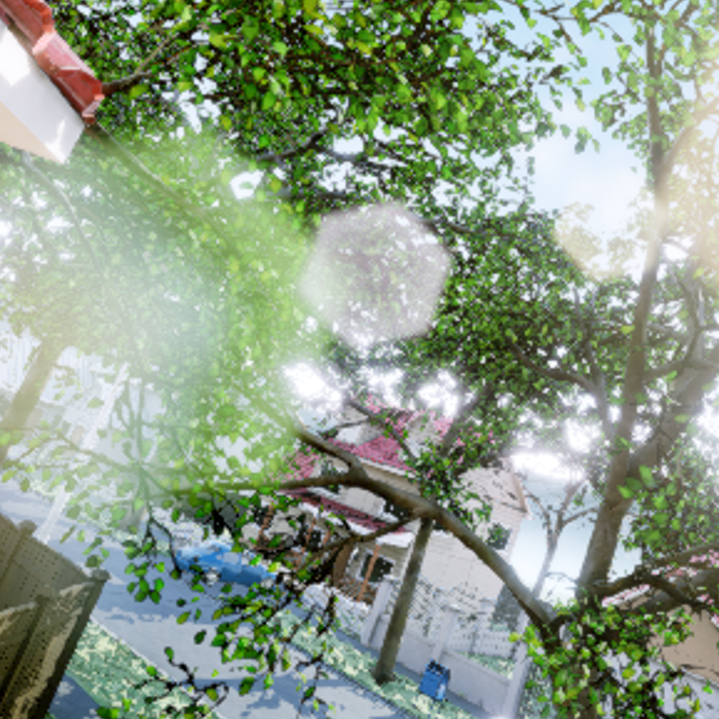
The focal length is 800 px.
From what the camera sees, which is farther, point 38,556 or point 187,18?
point 38,556

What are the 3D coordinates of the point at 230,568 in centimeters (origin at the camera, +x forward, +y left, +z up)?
(3469, 459, -794)

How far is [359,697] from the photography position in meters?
25.1

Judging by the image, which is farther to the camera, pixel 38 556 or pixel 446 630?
pixel 446 630

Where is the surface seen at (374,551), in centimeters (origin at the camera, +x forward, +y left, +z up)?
(3685, -113, -808)

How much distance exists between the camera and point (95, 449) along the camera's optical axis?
56337mm

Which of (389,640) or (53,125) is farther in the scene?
(389,640)

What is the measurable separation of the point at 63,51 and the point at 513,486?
4115cm

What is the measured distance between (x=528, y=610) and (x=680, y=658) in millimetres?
20363

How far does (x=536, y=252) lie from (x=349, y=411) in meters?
24.5

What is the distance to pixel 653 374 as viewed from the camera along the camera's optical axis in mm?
10523

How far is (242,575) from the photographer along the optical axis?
115 feet

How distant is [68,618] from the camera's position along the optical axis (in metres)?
15.6

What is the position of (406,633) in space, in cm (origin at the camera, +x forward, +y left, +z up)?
(3099, -214, -973)

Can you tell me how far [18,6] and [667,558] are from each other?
27.3 ft

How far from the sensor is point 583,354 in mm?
13267

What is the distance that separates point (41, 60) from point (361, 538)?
7.81 m

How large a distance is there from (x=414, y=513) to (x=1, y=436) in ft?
15.2

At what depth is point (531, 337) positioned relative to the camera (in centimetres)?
1314

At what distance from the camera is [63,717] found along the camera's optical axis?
17215mm

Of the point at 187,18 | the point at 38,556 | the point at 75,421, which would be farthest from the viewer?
the point at 75,421

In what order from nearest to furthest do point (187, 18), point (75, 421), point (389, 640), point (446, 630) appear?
point (187, 18) → point (389, 640) → point (446, 630) → point (75, 421)

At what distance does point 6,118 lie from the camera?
3.29 meters
